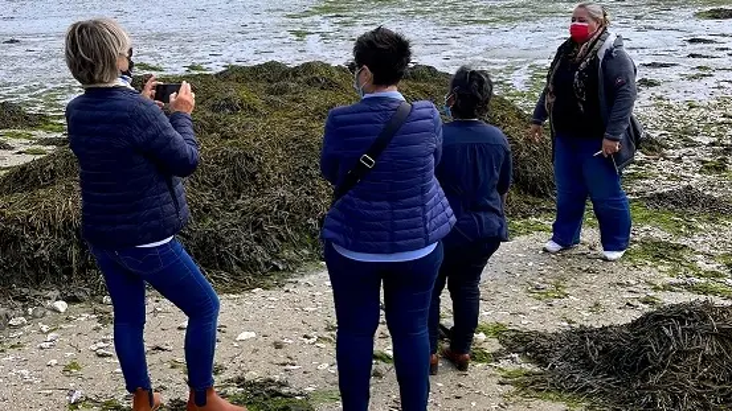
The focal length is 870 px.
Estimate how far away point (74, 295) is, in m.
5.770
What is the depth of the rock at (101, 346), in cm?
498.8
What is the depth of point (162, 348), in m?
4.961
